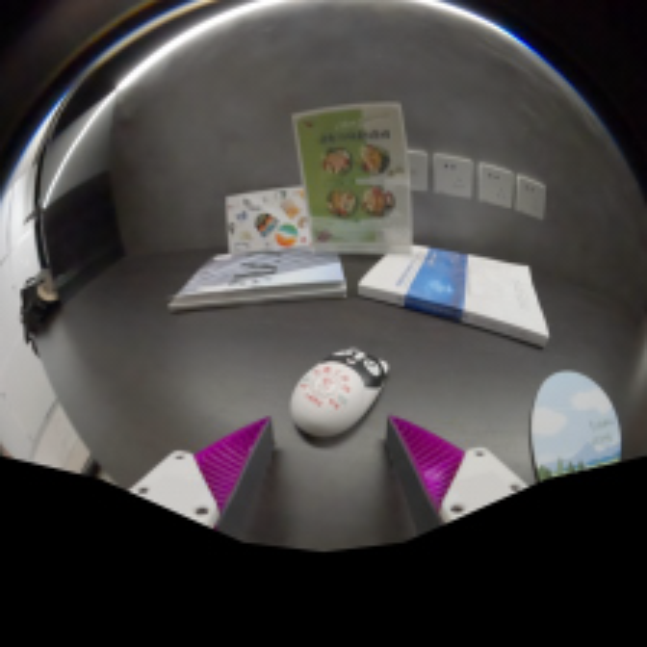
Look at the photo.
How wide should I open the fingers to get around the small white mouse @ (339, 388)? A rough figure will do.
0.06 m
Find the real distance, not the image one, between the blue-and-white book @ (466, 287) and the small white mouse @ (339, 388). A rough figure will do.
0.28 m
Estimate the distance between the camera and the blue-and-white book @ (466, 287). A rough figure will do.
0.35 m
